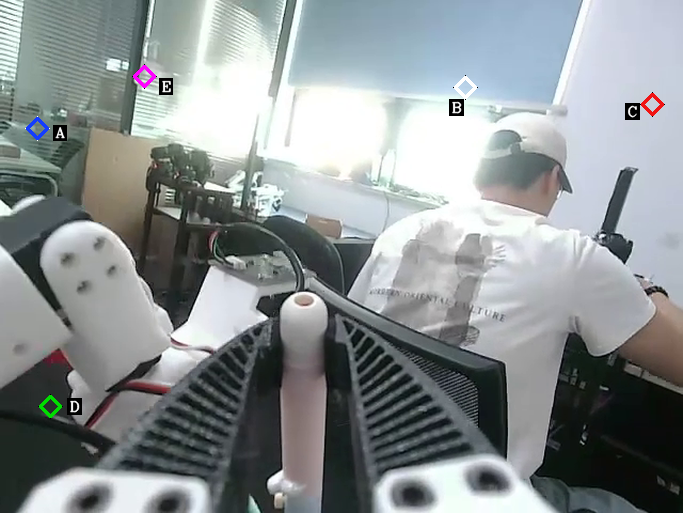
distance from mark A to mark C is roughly 9.3 feet
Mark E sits 9.1 feet from the camera.
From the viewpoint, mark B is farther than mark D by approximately 6.2 feet.
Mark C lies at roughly 6.2 feet from the camera.
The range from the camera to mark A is 8.2 feet.
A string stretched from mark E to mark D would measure 8.6 feet.
